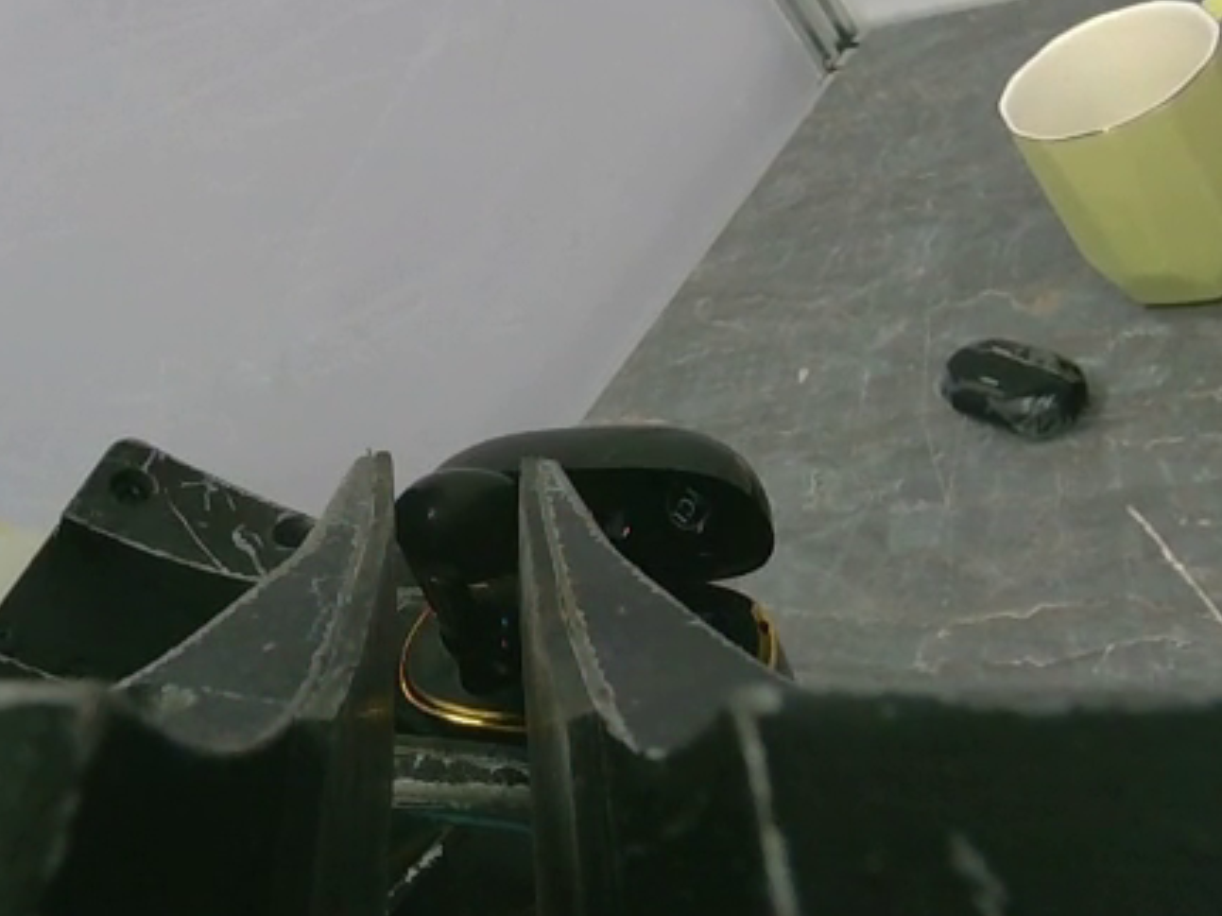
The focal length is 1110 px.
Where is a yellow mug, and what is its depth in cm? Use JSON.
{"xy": [1138, 117], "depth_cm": 40.9}
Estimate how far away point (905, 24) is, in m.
0.81
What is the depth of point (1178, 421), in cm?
44.2
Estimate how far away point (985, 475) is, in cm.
48.5
